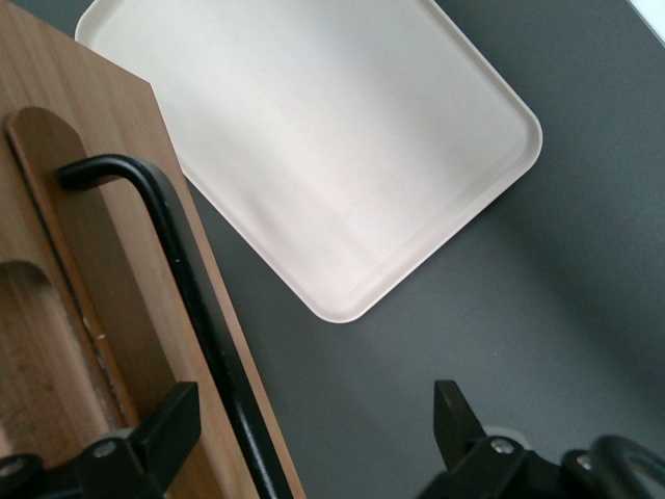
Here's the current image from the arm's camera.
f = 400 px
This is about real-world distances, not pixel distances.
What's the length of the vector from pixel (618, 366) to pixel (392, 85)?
~342 millimetres.
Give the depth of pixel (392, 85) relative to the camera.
~363 millimetres.
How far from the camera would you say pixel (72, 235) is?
~138 millimetres.
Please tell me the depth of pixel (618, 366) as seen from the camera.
~380 millimetres.
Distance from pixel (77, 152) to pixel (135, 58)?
~280 millimetres.
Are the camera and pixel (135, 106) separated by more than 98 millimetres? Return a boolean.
True
